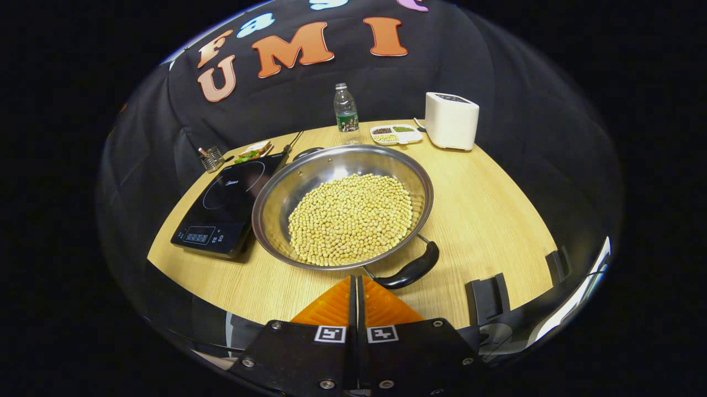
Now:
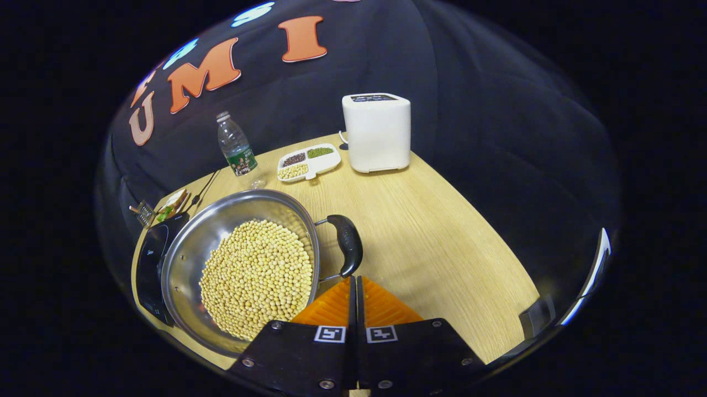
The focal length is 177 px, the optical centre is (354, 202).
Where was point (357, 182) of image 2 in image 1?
[436, 153]
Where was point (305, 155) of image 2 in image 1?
[391, 129]
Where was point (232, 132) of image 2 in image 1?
[347, 99]
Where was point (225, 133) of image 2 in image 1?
[341, 98]
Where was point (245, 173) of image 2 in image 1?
[350, 131]
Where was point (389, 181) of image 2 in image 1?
[457, 156]
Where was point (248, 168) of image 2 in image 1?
[354, 128]
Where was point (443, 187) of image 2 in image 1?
[493, 166]
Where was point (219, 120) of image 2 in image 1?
[337, 88]
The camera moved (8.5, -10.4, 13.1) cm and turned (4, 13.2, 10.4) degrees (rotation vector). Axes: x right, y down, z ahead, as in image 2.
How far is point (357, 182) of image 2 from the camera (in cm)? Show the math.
Match in image 1: (436, 153)
Lens distortion: too large to triangulate
Depth by eye ≈ 34.8 cm
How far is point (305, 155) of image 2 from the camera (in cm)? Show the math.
Match in image 1: (391, 129)
Lens distortion: too large to triangulate
Depth by eye ≈ 45.9 cm
